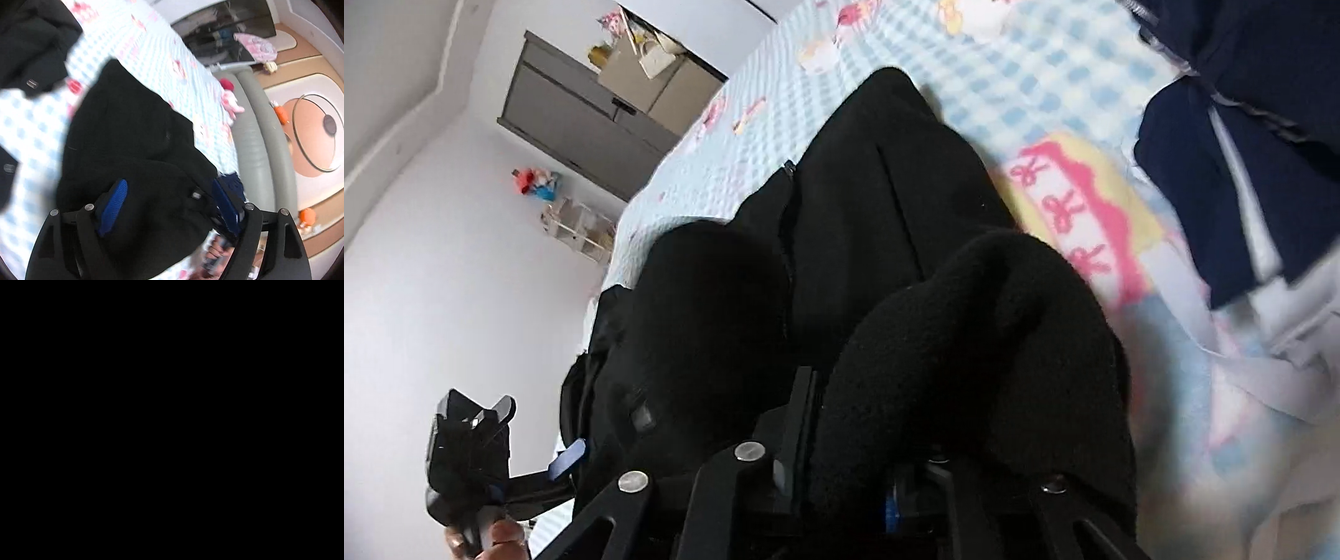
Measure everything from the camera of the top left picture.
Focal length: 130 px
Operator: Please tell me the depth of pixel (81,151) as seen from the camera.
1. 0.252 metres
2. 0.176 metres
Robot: 2
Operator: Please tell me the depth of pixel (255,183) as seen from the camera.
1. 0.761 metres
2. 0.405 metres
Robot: 1
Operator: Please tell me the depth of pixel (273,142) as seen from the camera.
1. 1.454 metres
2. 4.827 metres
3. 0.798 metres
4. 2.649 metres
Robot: 3
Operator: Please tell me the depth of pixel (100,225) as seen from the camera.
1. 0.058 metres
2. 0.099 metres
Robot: 1
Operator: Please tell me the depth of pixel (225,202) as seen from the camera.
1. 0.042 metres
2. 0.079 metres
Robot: 2
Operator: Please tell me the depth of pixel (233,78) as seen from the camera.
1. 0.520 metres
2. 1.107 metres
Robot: 2
